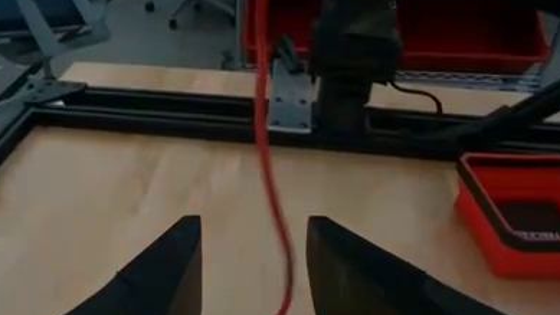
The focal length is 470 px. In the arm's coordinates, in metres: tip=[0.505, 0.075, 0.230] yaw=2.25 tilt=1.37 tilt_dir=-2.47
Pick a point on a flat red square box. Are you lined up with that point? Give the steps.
Flat red square box: pixel (547, 215)
Spot straight below the gripper: below the picture
Error right in the picture ≈ 0.296 m
Error up in the picture ≈ 0.251 m
Picture right, in the arm's axes = (cos(yaw), sin(yaw)) = (cos(2.25), sin(2.25)) = (-0.628, 0.778)
Picture up, in the arm's axes = (-sin(yaw), cos(yaw)) = (-0.778, -0.628)
Move = error right × picture right + error up × picture up = 0.296 × (-0.628, 0.778) + 0.251 × (-0.778, -0.628) = (-0.381, 0.073) m
New position = tip + move = (0.505, 0.075) + (-0.381, 0.073) = (0.124, 0.148) m
Length of the move = √((-0.381)² + 0.073²) = 0.388 m
Lined up (within 0.02 m)? 0.388 ≥ 0.02, so no
